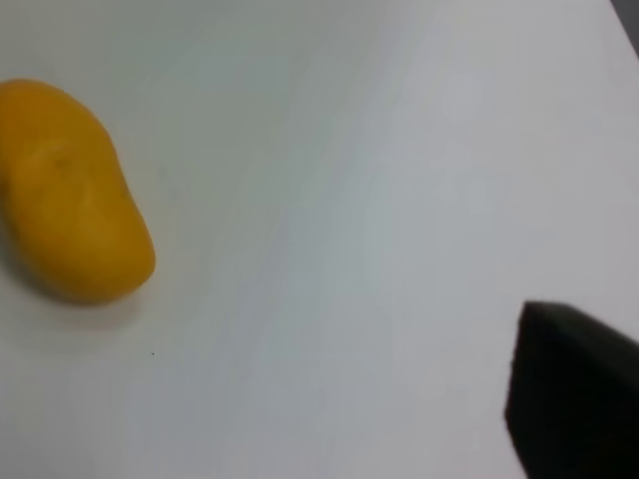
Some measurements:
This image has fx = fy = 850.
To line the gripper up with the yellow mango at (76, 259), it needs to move 5.0 centimetres left.
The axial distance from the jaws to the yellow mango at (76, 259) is 17.6 centimetres.
